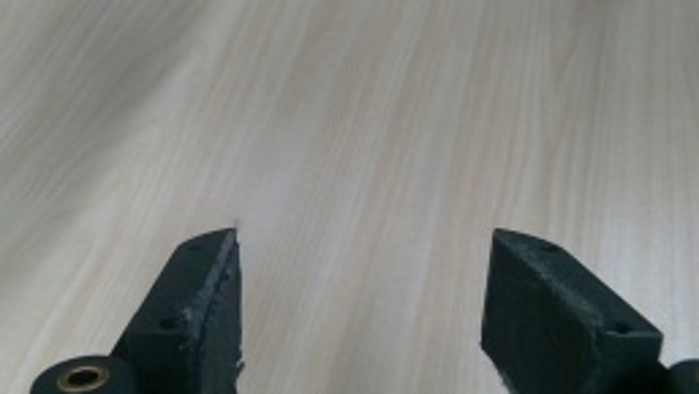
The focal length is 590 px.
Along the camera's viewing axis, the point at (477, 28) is 30.2 cm out.
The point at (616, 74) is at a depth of 28.0 cm.
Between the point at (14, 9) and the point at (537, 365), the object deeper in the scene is the point at (14, 9).
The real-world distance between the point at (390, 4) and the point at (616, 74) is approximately 11.6 cm.
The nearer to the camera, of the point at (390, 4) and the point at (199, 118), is the point at (199, 118).
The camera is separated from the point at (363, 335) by 19.6 cm.
